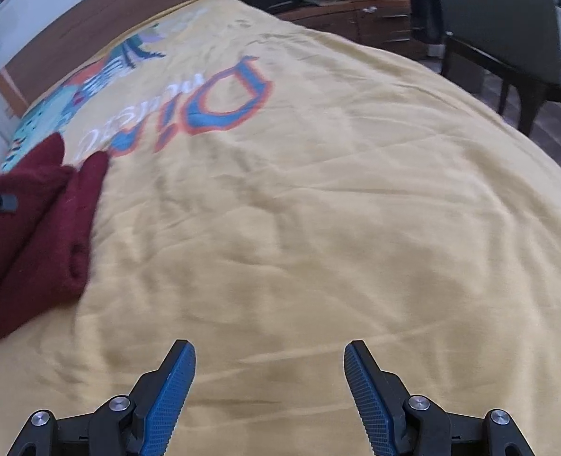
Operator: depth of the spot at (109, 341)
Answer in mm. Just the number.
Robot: 170
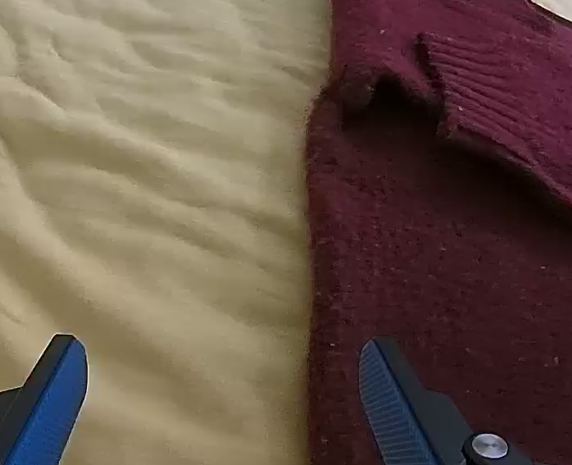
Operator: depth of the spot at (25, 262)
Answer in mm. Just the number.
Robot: 208
